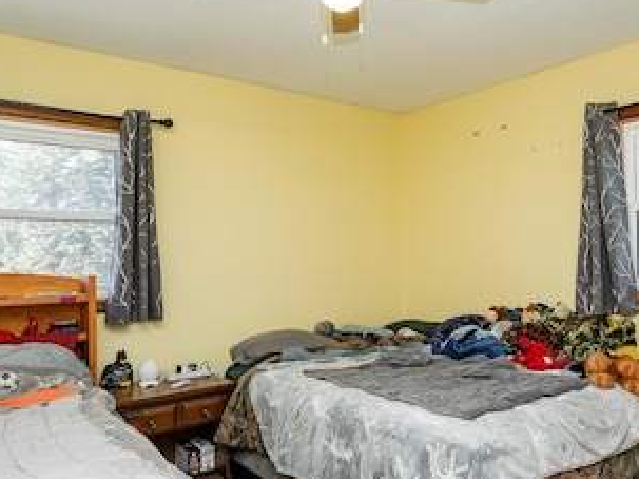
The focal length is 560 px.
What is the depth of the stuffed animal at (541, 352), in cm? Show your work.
Opposite edges: (514, 343), (571, 363)
Actual size ≈ 31.3 cm
Size in pixels = √((571 − 514)² + (363 − 343)²) = 60 px
Depth = focal length × actual size ÷ size in pixels = 560 × 31.3 ÷ 60 = 292.1 cm
